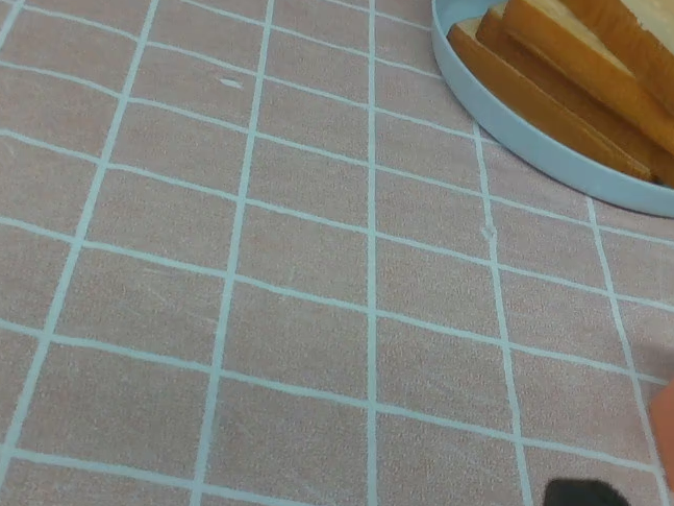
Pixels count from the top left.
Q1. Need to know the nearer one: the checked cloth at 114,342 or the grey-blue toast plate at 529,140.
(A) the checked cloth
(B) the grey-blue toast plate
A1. A

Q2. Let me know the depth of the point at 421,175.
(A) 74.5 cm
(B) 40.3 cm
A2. B

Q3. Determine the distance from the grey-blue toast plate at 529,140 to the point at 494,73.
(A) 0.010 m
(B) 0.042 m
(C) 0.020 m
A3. B

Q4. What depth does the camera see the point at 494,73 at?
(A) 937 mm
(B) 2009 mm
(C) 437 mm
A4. C

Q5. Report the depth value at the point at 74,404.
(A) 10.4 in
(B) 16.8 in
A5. A

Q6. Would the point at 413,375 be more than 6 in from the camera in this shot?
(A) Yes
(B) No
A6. A

